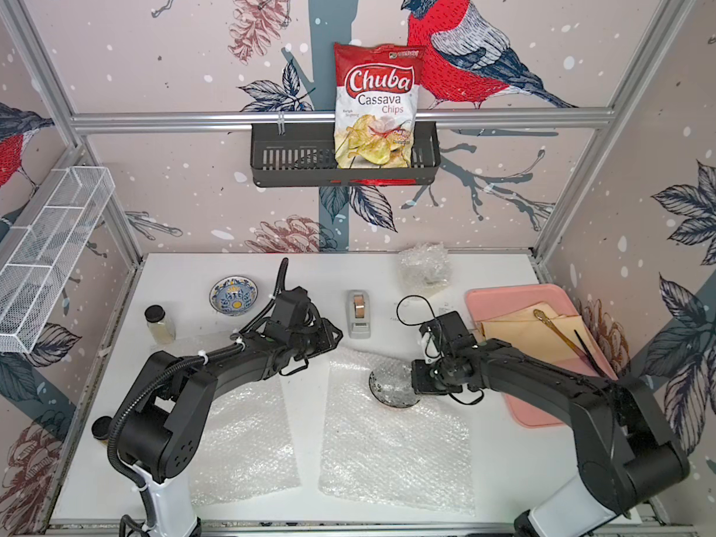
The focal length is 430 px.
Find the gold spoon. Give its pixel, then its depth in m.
(537, 313), 1.084 m
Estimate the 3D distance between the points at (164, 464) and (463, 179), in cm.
95.7
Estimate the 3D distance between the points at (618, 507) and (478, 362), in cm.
24.8
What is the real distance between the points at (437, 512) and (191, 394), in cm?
55.8
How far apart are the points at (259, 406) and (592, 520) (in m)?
0.62
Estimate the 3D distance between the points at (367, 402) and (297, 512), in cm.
26.1
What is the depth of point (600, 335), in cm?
102.3
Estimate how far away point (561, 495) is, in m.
0.58
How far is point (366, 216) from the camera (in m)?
1.19
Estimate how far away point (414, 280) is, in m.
1.06
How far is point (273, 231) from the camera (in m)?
1.23
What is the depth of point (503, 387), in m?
0.63
